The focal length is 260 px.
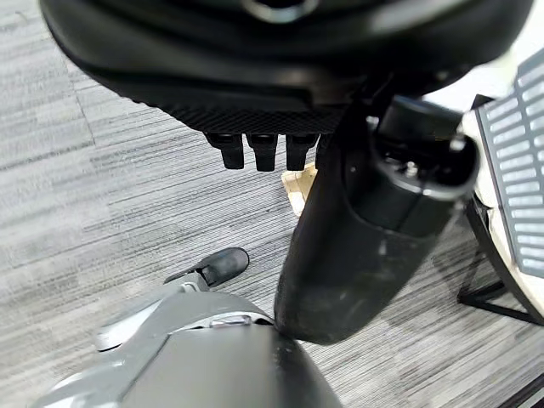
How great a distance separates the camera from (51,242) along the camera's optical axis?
0.516 m

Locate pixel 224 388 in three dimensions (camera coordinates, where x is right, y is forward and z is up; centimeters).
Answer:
(-1.9, 8.4, -5.6)

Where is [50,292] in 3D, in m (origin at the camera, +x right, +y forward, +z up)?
(-0.462, 0.512, -0.156)

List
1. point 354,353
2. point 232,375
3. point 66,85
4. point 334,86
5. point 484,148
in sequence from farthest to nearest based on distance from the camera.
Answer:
point 354,353, point 66,85, point 484,148, point 232,375, point 334,86

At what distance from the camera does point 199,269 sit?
53.9cm

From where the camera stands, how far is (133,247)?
548mm

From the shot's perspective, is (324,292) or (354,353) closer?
(324,292)

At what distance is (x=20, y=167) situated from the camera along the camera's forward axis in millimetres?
509

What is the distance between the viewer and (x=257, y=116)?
0.071 m

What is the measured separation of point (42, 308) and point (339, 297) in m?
0.679

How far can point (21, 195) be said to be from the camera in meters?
0.507

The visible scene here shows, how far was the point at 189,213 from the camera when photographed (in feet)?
1.880

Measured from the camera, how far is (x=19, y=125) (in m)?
0.510

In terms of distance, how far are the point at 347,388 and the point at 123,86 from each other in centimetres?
76.7

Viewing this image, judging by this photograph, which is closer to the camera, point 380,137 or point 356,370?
point 380,137

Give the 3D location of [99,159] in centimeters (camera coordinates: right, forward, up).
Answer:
(-38.2, 53.8, 11.3)

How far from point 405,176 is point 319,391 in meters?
0.079

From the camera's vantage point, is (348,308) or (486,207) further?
(486,207)

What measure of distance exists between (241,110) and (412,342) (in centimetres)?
80.0

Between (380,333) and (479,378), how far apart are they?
356 mm

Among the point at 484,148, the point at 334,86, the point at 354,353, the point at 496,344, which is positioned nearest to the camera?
the point at 334,86

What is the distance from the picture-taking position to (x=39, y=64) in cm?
51.9

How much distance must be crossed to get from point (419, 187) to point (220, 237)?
1.861 ft
